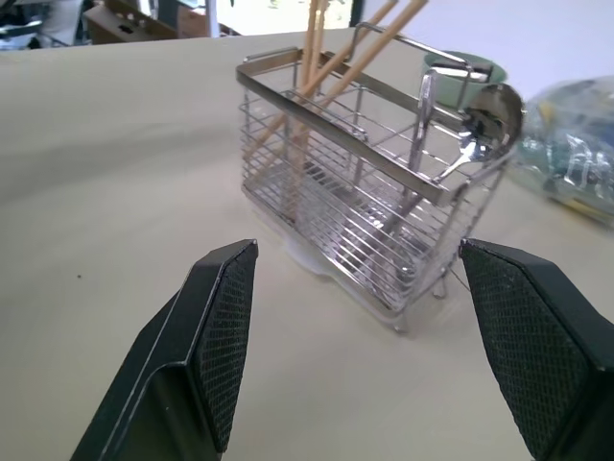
Need depth of point [370, 284] from the camera. Answer in cm. Digits only.
31.1
Need depth of point [229, 254] from the camera. Answer in cm. Digits only.
8.5
Need depth of point [342, 79] from the camera. Answer in cm. Digits only.
28.8
